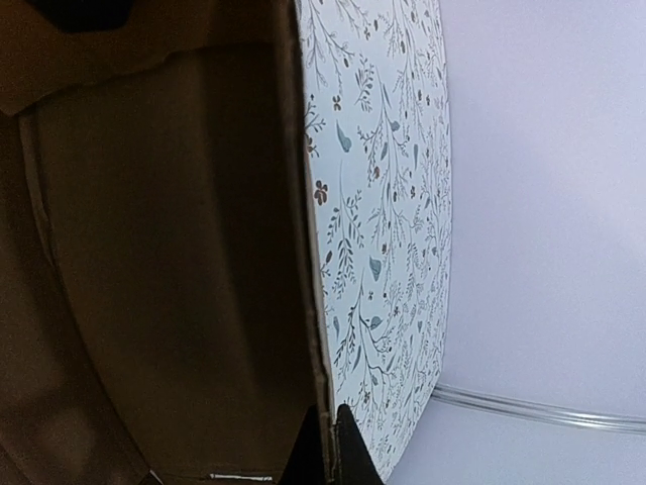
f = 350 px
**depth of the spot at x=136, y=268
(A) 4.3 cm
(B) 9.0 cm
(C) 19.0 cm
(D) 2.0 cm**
(B) 9.0 cm

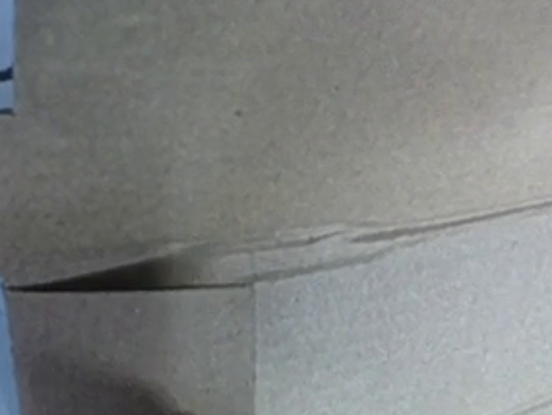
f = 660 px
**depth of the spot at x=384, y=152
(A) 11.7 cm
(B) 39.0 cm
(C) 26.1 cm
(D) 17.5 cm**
(A) 11.7 cm

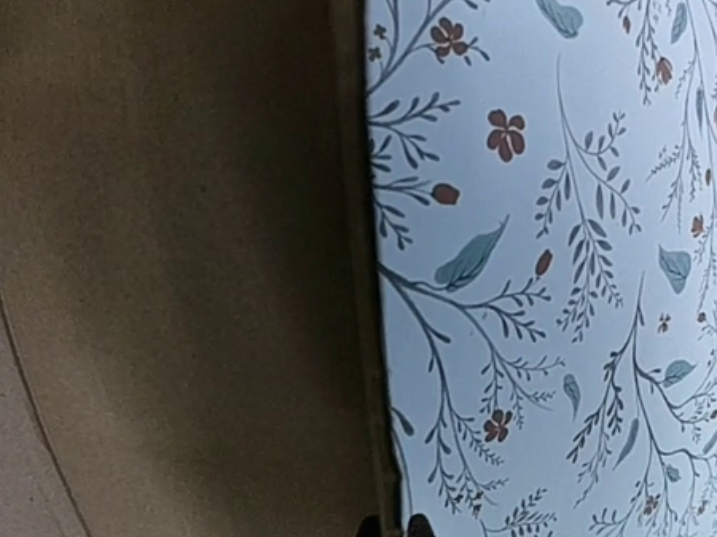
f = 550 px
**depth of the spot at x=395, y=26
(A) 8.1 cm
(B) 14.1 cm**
(B) 14.1 cm

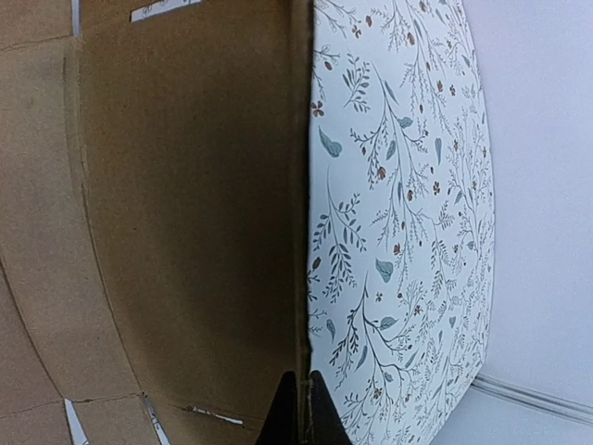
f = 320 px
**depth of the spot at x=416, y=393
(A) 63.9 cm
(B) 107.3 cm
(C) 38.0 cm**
(C) 38.0 cm

